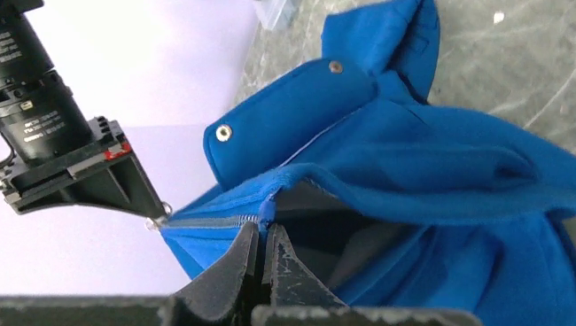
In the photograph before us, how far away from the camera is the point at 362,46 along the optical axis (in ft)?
1.468

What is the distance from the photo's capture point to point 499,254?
12.41 inches

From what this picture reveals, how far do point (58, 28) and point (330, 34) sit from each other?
20.28 inches

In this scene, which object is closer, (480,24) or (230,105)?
(480,24)

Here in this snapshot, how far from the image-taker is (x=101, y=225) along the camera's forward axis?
2.509 ft

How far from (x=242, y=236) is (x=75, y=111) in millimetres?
243

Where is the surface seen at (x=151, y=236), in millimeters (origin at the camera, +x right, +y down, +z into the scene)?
(-285, 153, 789)

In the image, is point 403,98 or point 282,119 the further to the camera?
point 403,98

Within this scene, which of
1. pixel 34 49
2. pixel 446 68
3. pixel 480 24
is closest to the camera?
pixel 34 49

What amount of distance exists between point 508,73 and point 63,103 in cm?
37.6

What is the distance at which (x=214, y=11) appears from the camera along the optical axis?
0.781 meters

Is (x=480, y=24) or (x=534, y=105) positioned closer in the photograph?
(x=534, y=105)

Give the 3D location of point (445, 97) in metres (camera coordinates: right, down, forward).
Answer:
(0.167, -0.069, 0.410)

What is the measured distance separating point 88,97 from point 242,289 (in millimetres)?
878

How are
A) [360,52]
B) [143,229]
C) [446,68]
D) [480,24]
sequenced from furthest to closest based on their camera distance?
1. [143,229]
2. [360,52]
3. [446,68]
4. [480,24]

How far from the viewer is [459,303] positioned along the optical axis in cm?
30.0

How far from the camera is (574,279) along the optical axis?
0.285 meters

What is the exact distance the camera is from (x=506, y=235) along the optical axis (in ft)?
1.031

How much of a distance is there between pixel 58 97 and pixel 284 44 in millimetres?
473

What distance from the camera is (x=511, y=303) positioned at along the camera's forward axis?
0.990ft

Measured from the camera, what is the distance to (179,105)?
948mm

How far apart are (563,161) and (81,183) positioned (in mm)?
368

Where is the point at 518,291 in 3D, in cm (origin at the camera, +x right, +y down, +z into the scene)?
(18.6, 10.4, 30.2)
